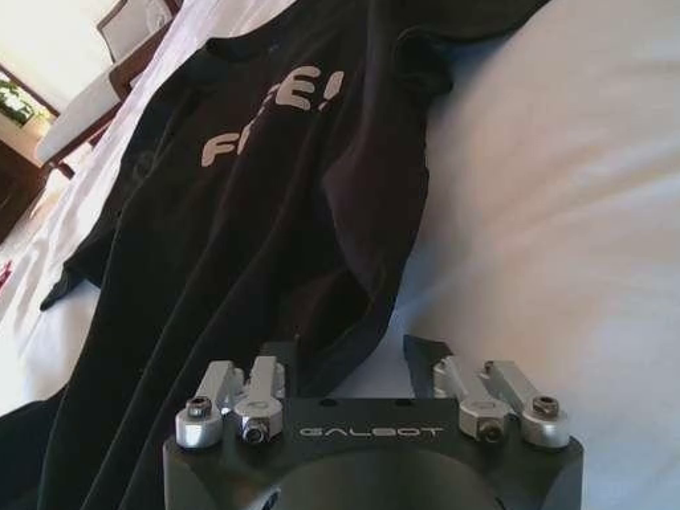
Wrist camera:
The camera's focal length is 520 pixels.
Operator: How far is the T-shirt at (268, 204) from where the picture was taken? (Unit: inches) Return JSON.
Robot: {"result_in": 13.4}
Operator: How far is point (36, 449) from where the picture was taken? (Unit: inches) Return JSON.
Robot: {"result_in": 12.6}
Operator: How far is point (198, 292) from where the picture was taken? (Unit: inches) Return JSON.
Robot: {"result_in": 11.8}
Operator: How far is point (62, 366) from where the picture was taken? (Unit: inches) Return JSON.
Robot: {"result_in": 15.6}
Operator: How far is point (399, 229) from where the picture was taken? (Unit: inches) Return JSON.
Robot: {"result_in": 9.0}
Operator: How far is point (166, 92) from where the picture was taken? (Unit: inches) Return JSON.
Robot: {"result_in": 23.5}
